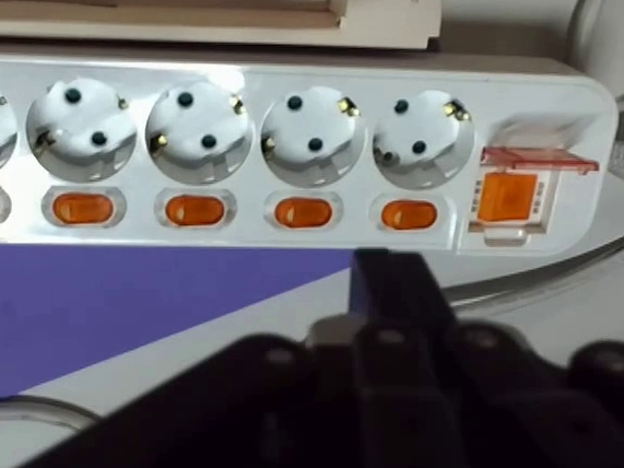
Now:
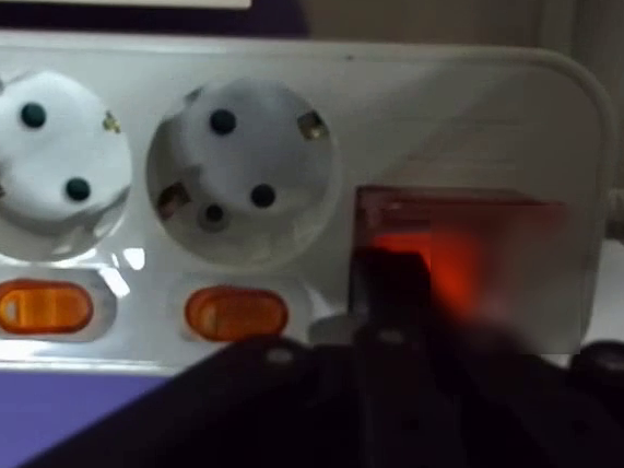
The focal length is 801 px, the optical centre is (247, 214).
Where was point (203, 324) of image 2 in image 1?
[394, 221]
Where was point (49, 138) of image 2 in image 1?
[303, 116]
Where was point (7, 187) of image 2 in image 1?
[275, 143]
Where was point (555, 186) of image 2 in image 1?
[584, 147]
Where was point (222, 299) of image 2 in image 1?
[404, 207]
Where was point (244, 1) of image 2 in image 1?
[423, 45]
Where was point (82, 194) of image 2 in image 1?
[317, 147]
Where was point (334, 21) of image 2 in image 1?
[454, 40]
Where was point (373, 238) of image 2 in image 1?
[487, 174]
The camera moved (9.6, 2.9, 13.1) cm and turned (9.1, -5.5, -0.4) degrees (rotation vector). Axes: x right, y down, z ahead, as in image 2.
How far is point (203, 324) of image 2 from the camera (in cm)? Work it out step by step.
Same point in image 1: (394, 221)
Lens distortion: small
With the camera's turn undone = (394, 221) rotated by (-9.1, 5.5, 0.4) degrees = (478, 353)
Parallax in x = 478 - 203 = 275 px
Pixels from centre = 478 - 247 = 231 px
Depth = (focal length * move right - pixels from centre * move ahead) / parallax = (801 * 9.6 - 231 * 13.1) / 275 = (7689.6 - 3026.1) / 275 = 4663.5 / 275 = 17.0 cm
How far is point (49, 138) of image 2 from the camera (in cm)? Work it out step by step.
Same point in image 1: (303, 116)
Lens distortion: small
With the camera's turn undone = (303, 116) rotated by (-9.1, 5.5, 0.4) degrees = (381, 244)
Parallax in x = 381 - 49 = 332 px
Pixels from centre = 381 - 247 = 134 px
Depth = (focal length * move right - pixels from centre * move ahead) / parallax = (801 * 9.6 - 134 * 13.1) / 332 = (7689.6 - 1755.4) / 332 = 5934.2 / 332 = 17.9 cm
